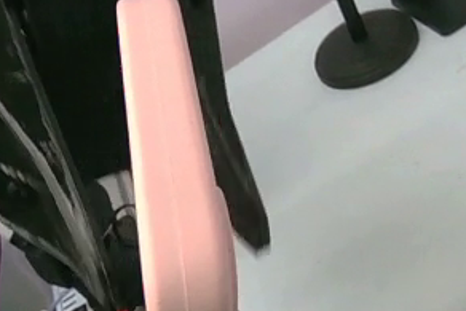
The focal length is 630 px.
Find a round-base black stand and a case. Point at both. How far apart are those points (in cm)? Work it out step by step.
Round-base black stand: pixel (372, 42), depth: about 66.8 cm
Case: pixel (179, 212), depth: about 8.8 cm
Gap across the image: about 28.7 cm
Depth gap = 66.8 - 8.8 = 58.0 cm
Straight-line distance = sqrt(gap across the image^2 + depth gap^2) = sqrt(28.7^2 + 58.0^2) = 64.7 cm
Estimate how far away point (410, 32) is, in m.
0.650
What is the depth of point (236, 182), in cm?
18.5
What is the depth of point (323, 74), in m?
0.684
